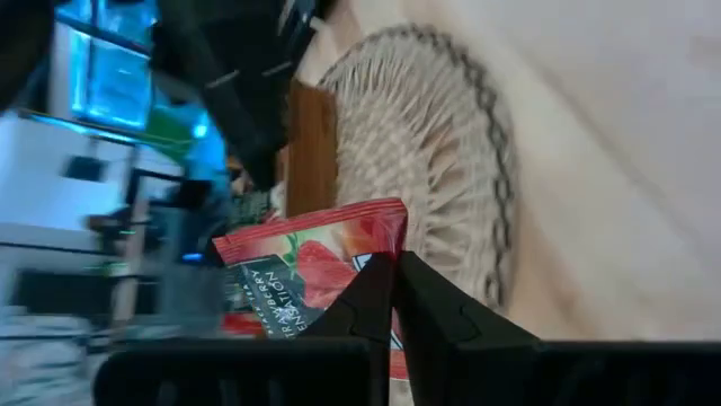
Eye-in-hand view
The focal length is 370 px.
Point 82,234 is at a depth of 338.7 cm.
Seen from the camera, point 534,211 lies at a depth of 18.1 cm.
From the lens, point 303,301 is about 12.8 cm away.
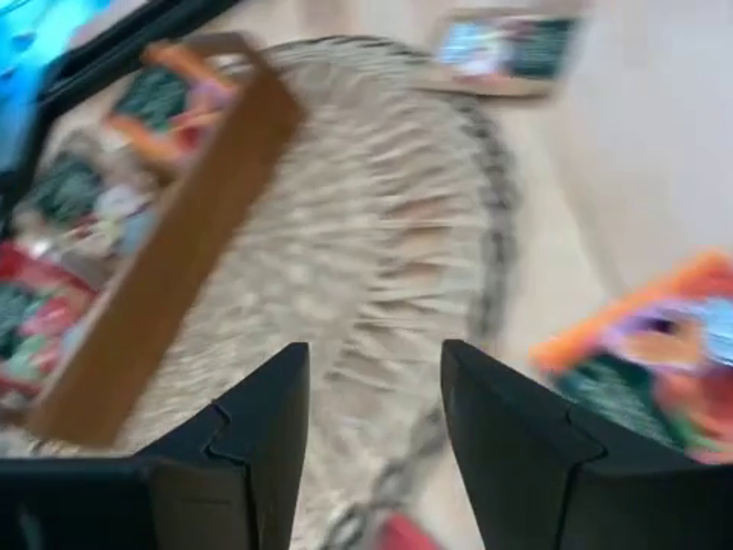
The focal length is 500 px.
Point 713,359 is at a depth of 17.2 cm.
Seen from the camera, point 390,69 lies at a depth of 30.3 cm.
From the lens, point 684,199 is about 20.2 cm away.
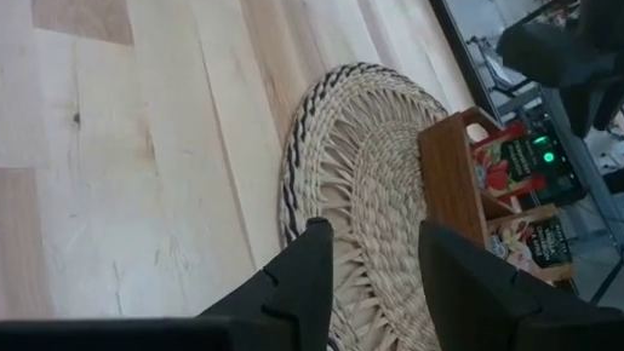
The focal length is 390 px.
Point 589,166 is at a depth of 249.1 cm.
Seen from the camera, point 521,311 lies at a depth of 5.8 cm.
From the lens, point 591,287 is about 299.2 cm away.
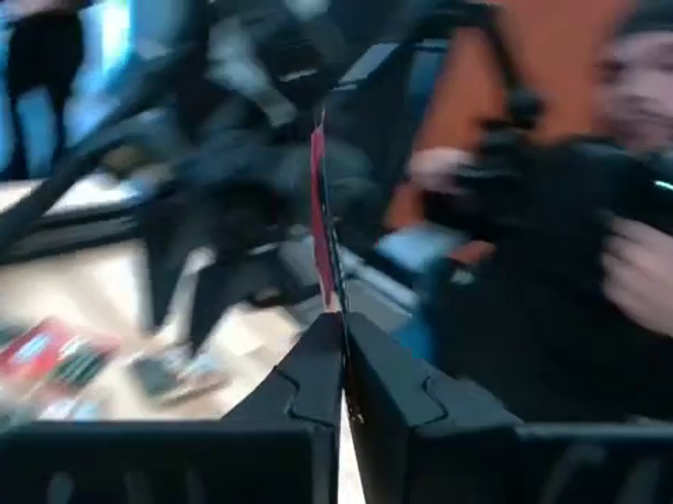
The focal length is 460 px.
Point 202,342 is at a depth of 29.2 cm.
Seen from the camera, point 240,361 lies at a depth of 43.3 cm.
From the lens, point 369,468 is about 8.1 cm away.
